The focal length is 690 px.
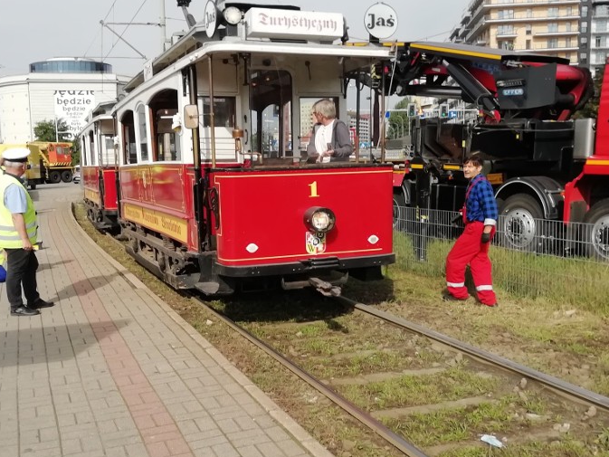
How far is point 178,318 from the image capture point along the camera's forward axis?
733cm

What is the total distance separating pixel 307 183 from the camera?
22.7 feet

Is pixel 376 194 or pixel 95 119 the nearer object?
pixel 376 194

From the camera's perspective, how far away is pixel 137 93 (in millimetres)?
9617

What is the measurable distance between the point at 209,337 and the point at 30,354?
1752mm

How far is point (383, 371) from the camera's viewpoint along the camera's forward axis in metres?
5.88

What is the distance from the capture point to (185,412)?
15.4 ft

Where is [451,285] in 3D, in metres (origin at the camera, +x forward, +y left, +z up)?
(8.38, -1.78, -0.69)

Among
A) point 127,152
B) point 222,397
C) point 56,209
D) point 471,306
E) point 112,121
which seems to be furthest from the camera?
point 56,209

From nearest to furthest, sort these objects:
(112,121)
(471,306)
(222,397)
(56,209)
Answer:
(222,397) < (471,306) < (112,121) < (56,209)

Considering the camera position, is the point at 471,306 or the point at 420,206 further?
the point at 420,206

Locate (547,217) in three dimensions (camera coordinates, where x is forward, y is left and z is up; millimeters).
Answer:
(10494, -3658, 161)

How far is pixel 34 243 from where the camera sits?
7697 millimetres

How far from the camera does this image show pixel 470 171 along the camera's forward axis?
8393mm

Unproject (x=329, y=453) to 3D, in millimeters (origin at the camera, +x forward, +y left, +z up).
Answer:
(3971, -147, -1309)

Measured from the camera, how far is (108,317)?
7.58 meters

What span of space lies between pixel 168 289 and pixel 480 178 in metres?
4.51

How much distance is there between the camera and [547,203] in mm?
10620

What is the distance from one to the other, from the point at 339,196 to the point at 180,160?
193cm

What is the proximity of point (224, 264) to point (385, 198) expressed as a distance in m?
1.87

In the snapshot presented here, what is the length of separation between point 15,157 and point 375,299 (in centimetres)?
453

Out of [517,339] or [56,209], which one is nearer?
[517,339]

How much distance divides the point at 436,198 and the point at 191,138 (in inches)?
270
